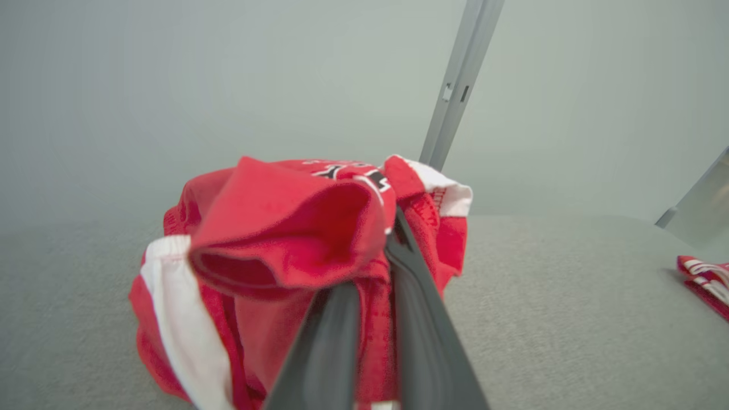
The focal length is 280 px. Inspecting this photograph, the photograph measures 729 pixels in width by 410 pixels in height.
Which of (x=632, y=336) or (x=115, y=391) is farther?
(x=632, y=336)

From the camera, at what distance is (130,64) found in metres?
0.445

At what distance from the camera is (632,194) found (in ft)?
2.709

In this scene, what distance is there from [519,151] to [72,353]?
0.805 metres

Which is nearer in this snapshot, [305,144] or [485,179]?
[305,144]

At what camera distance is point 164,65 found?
0.456 meters

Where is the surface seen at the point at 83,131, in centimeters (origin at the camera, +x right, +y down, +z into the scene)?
(-52.6, -11.5, 49.0)

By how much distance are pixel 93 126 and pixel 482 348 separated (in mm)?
703

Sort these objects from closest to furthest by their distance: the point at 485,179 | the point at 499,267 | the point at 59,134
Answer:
the point at 499,267 < the point at 59,134 < the point at 485,179

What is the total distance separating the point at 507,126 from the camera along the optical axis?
0.641m

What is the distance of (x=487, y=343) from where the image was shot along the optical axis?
0.232 m

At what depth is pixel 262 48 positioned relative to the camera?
0.467 m

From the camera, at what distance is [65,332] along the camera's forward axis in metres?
0.185

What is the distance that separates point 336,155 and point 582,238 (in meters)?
0.459

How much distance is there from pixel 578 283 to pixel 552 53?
481 millimetres

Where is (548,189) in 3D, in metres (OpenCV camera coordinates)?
(0.516, -0.010, 0.770)

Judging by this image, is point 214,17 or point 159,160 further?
point 159,160

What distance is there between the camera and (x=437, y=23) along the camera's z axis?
48.9 centimetres

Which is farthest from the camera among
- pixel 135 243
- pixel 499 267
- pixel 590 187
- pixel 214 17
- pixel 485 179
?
pixel 590 187

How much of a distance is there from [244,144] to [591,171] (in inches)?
35.21

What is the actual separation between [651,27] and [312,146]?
2.482 ft

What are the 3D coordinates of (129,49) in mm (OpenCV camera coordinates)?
(-385, -234, 433)

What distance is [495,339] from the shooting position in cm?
23.6
